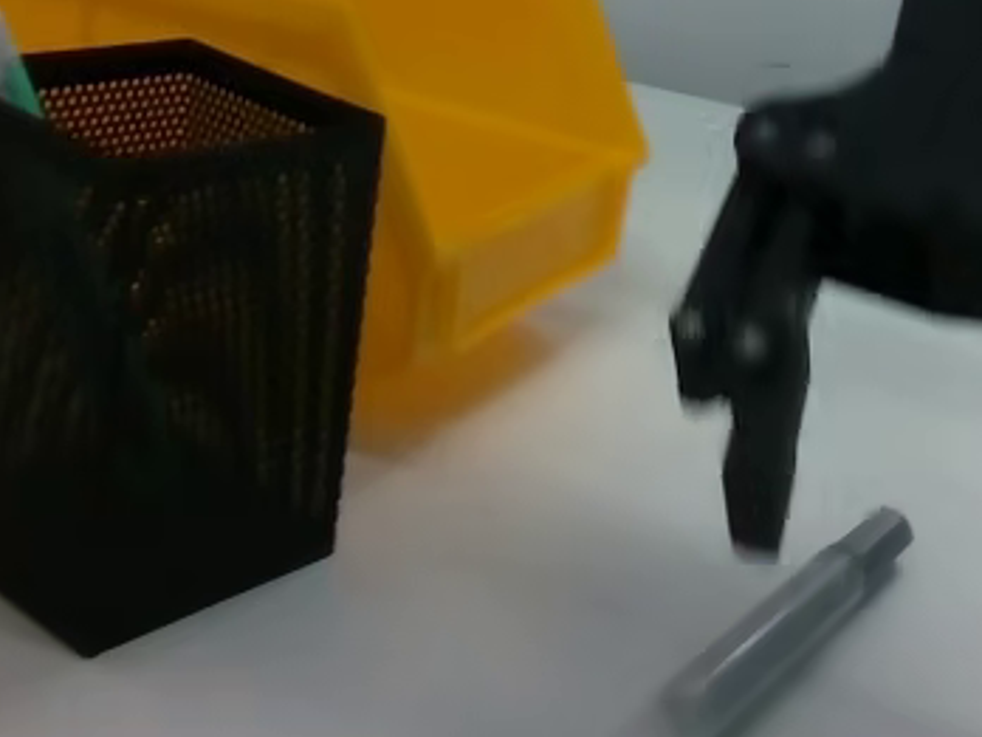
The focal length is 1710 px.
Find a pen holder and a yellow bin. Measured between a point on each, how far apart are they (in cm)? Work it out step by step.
Pen holder: pixel (145, 261), depth: about 33.3 cm
Yellow bin: pixel (458, 29), depth: about 56.0 cm
Offset across the image: about 8.0 cm
Depth offset = 56.0 - 33.3 = 22.7 cm
Total distance = sqrt(offset across the image^2 + depth offset^2) = sqrt(8.0^2 + 22.7^2) = 24.1 cm
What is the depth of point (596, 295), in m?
0.590
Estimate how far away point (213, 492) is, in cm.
36.7
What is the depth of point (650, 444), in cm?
48.6
